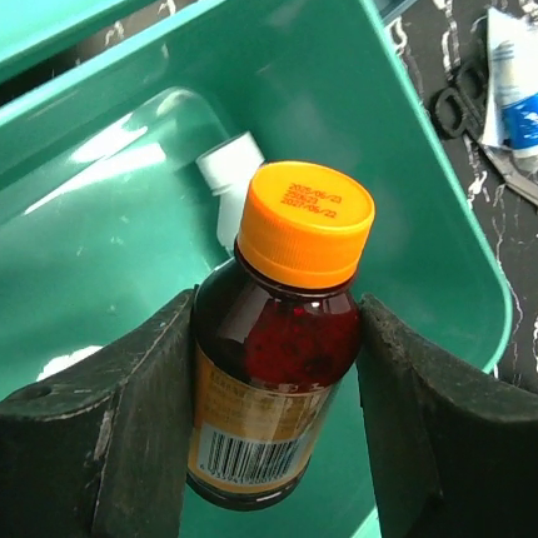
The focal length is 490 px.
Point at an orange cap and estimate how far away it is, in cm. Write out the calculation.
Position in the image: (307, 223)
Opposite edges: (245, 205), (363, 245)
Apparent size = sqrt((363 - 245)**2 + (245 - 205)**2) = 125 px
True size ~ 2.6 cm
Distance = focal length * true size / apparent size = 490 * 2.6 / 125 = 10.2 cm
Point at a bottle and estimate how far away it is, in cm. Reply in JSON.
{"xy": [275, 332], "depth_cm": 11.0}
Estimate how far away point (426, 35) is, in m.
0.332
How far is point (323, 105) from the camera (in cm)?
19.0
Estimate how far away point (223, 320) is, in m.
0.113
